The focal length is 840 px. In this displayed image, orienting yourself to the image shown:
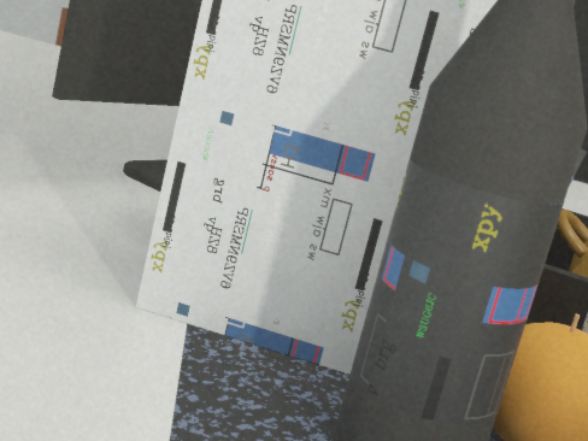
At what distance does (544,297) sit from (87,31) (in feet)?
1.281

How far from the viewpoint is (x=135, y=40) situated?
2.246 ft

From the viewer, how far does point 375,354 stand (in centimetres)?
40.2

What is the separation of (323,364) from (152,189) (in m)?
0.347

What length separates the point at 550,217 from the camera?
374 millimetres

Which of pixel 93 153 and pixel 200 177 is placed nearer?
pixel 200 177

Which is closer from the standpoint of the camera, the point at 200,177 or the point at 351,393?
the point at 351,393

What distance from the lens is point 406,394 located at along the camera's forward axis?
39.1 cm

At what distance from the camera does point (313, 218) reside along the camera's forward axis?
0.497 metres

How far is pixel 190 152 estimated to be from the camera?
50.5 centimetres

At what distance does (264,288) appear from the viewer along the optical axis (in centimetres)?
51.3

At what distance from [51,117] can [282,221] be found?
58.3cm

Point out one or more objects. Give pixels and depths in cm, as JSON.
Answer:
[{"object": "bottle", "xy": [477, 211], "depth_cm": 36.5}, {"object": "box", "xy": [301, 124], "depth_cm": 48.6}]

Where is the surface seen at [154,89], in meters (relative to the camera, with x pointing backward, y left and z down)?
(-0.720, 0.119, -0.112)

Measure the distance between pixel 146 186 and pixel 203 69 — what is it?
33.5 centimetres

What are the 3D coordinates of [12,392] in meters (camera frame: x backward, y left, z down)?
(-0.411, 0.132, 0.081)

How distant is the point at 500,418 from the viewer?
44.9 cm
